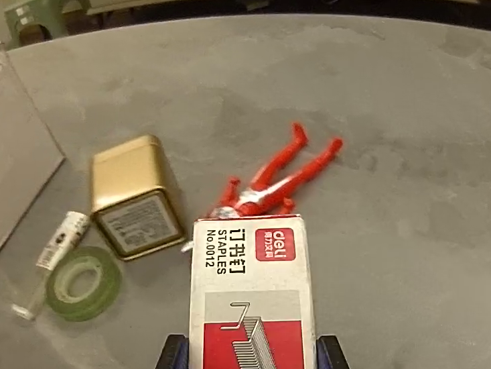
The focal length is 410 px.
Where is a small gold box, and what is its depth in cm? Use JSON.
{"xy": [132, 184], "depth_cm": 21.6}
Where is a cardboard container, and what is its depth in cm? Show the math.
Pixel: (251, 290)
Opposite edges: (190, 327), (313, 322)
Size in pixels = √((313 - 190)² + (327 - 322)²) = 123 px
True size ≈ 3.6 cm
Depth = focal length × true size / size in pixels = 410 × 3.6 / 123 = 12.0 cm
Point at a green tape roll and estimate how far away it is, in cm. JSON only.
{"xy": [84, 259], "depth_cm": 24.4}
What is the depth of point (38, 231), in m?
0.280
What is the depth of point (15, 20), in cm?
154.7
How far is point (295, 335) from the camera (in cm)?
11.6
